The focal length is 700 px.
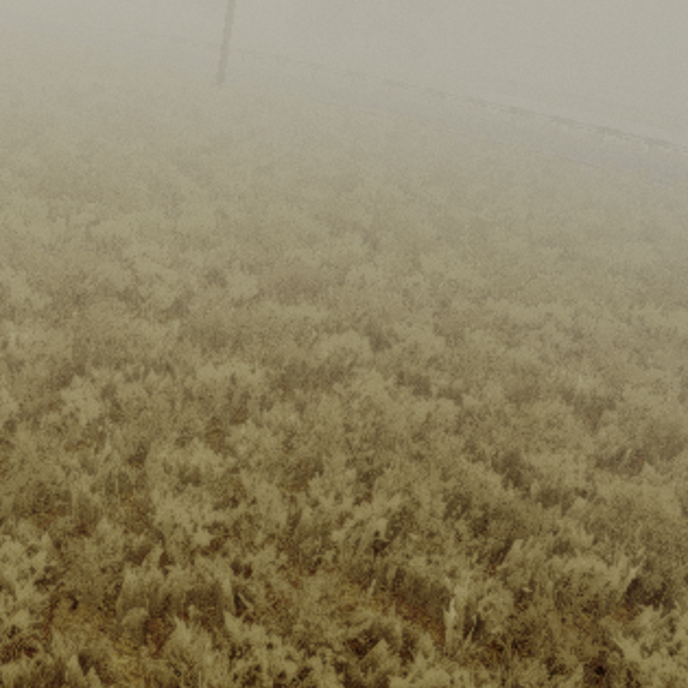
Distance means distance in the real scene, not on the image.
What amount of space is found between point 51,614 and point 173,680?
0.93 metres

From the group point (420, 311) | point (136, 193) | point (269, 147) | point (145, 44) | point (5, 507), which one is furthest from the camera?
point (145, 44)

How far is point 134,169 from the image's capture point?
1143 cm

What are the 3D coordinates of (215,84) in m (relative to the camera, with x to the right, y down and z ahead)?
(-4.50, -9.00, 23.20)

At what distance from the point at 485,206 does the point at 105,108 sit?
9307 mm

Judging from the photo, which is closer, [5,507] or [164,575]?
[5,507]

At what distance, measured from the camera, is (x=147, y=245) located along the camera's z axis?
8.35 meters

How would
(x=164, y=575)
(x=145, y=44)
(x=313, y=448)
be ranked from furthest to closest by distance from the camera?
(x=145, y=44), (x=313, y=448), (x=164, y=575)

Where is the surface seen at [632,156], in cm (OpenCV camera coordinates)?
(1166, -785, 3007)

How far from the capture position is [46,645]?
388 cm

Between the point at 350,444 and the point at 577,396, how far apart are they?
322 cm

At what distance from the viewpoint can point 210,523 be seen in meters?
4.74

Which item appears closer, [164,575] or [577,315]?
[164,575]

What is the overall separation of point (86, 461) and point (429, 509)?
2.58 m

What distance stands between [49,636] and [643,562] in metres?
4.38

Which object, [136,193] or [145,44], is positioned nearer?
[136,193]

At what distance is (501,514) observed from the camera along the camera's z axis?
5.92 metres

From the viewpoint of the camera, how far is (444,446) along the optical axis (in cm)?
582
